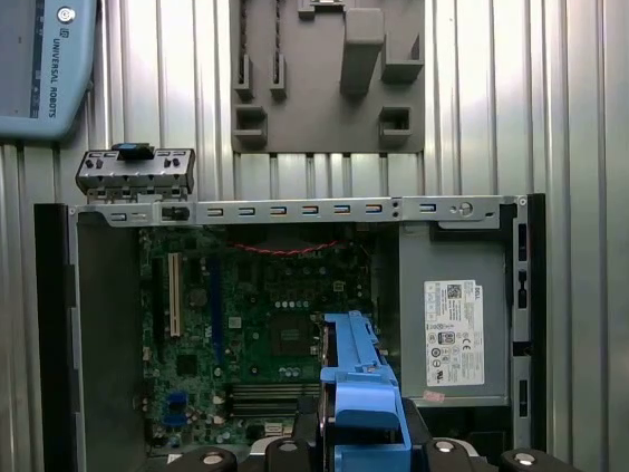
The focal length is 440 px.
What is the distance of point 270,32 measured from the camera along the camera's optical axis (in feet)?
1.548

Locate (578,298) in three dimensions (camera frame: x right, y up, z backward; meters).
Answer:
(0.291, -0.069, -0.471)

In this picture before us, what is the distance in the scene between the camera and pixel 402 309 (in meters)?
0.320

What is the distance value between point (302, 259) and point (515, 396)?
239mm

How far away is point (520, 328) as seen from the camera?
30.7cm

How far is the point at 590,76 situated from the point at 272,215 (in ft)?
1.324

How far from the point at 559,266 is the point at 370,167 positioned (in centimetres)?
23.4

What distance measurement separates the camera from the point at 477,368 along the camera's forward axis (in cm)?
31.7

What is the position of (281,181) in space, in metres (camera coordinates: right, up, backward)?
(-0.035, 0.059, -0.482)

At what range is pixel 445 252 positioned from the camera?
1.045 ft

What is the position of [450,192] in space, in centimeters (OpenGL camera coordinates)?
(14.8, 4.7, -47.6)

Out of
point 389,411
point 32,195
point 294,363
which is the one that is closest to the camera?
point 389,411

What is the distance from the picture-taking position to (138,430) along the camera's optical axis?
45.9cm

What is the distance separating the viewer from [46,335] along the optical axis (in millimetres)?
315

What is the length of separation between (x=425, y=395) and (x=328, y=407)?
0.212 metres

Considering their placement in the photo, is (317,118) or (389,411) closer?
(389,411)

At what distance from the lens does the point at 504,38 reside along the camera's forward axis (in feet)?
1.560

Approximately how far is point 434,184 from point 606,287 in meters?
0.222

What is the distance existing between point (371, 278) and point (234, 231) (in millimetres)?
184

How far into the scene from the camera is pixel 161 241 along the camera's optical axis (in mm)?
468

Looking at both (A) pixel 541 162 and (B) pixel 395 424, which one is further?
(A) pixel 541 162

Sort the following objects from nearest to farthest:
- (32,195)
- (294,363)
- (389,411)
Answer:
(389,411), (294,363), (32,195)
